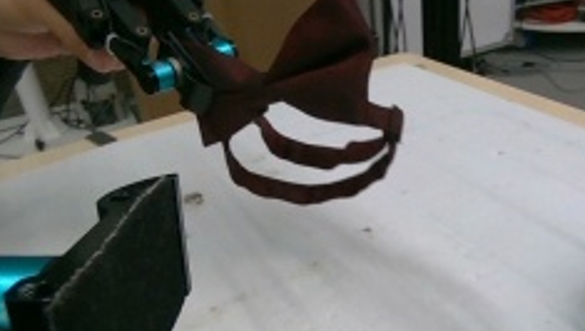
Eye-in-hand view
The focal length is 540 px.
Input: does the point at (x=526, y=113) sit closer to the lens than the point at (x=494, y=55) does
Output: Yes.
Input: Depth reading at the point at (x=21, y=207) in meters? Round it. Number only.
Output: 0.49
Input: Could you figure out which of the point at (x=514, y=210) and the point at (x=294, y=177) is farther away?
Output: point at (x=294, y=177)
